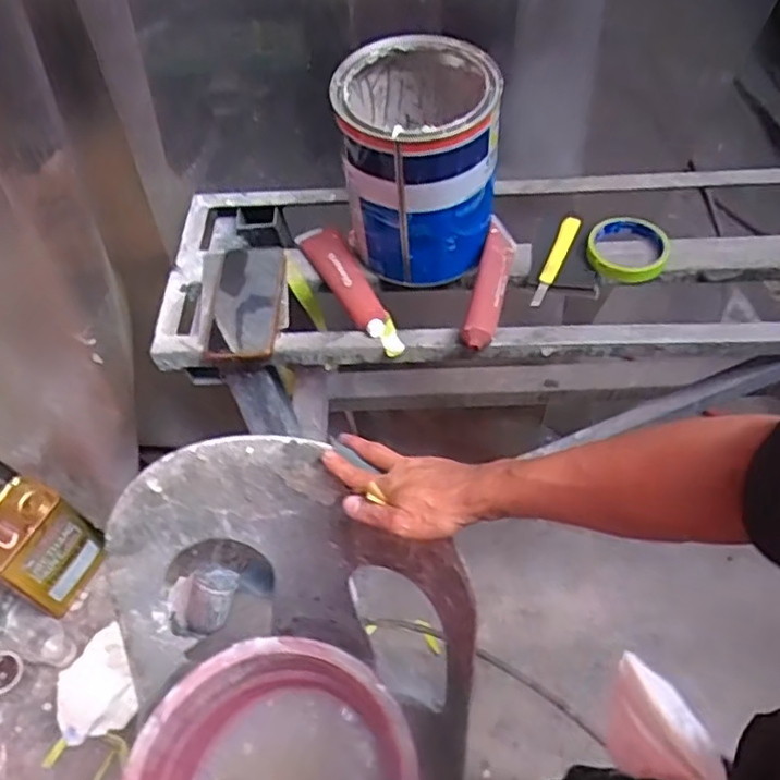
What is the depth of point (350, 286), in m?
0.783
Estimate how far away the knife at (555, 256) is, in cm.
79.9
